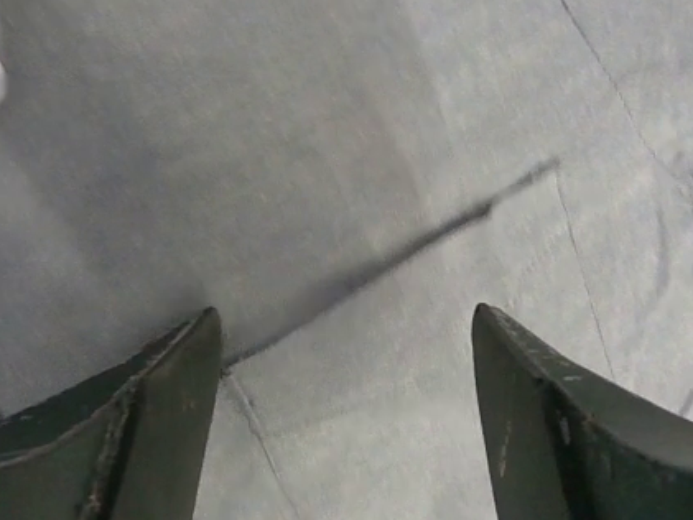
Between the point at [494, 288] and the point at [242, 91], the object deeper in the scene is the point at [494, 288].
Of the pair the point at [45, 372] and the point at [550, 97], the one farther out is the point at [550, 97].
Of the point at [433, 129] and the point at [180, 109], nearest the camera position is the point at [180, 109].
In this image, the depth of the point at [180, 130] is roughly 13.3 cm.
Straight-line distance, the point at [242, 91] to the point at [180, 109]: 1.4 cm.
